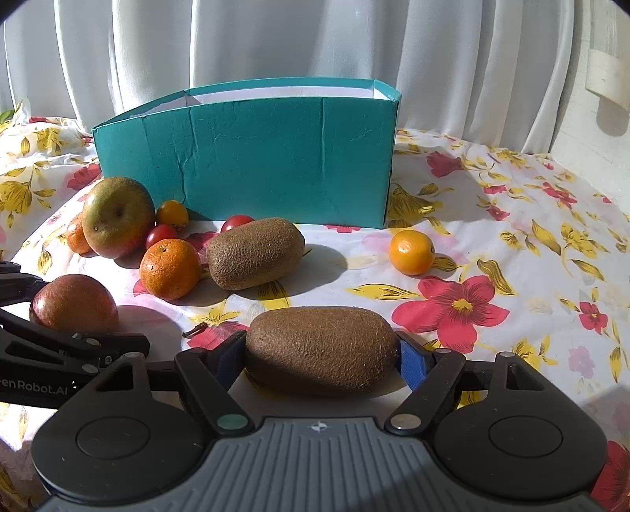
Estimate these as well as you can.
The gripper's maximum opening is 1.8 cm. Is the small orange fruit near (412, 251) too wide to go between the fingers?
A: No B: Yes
B
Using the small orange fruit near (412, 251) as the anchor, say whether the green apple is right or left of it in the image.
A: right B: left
B
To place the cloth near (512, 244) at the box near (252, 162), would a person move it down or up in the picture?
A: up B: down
A
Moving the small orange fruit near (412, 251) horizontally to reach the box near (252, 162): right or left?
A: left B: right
A
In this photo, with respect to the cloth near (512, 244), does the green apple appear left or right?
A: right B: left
B
